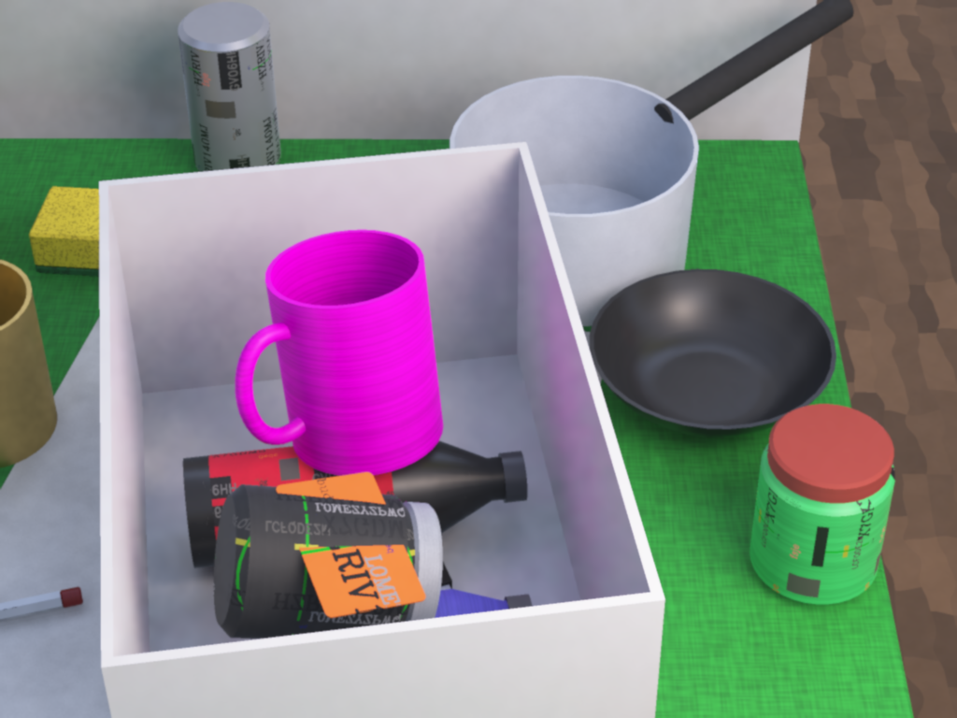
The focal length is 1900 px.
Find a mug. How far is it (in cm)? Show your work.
Pixel: (349, 353)
Endpoints: (236, 366), (432, 344)
Span in the image = sqrt((432 - 236)**2 + (366 - 344)**2) = 197 px
Physical span ~ 11.2 cm
Distance = focal length * physical span / span in the image = 1900 * 11.2 / 197 = 108.0 cm
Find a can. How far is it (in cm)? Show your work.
Pixel: (230, 87)
Endpoints: (185, 89), (274, 81)
Span in the image = sqrt((274 - 185)**2 + (89 - 81)**2) = 89 px
Physical span ~ 6.4 cm
Distance = focal length * physical span / span in the image = 1900 * 6.4 / 89 = 136.6 cm
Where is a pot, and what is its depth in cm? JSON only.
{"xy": [622, 157], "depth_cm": 139.5}
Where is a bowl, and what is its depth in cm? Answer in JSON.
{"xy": [711, 351], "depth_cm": 127.6}
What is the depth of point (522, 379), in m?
1.257
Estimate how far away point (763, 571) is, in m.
1.113
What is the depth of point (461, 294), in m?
1.236
